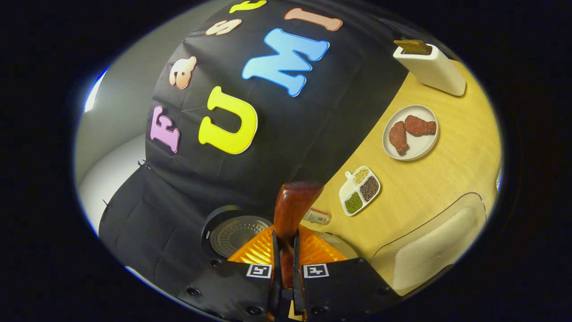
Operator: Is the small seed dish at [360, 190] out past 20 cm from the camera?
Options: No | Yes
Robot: Yes
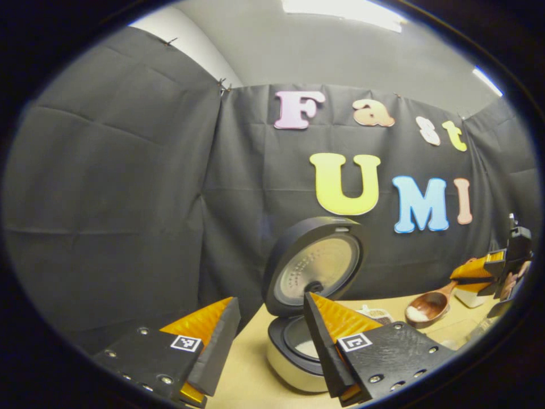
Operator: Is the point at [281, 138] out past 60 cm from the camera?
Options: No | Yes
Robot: Yes
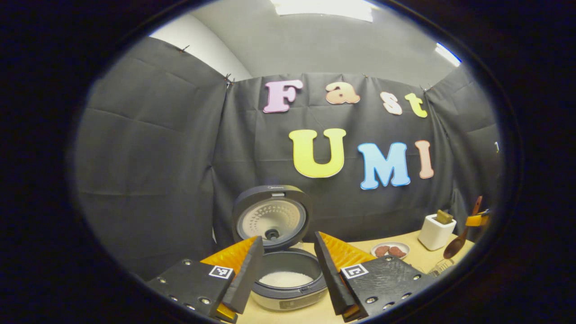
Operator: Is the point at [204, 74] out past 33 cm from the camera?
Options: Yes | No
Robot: Yes
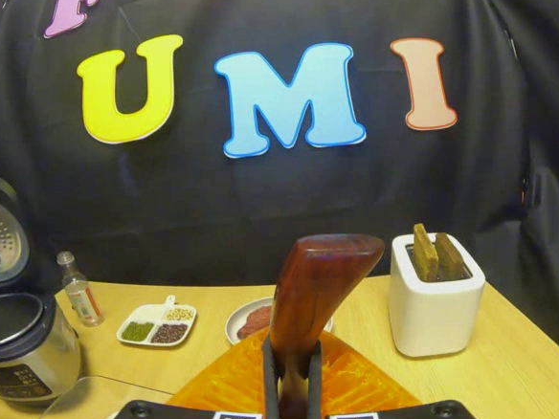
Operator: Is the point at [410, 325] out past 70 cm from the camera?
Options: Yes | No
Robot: No
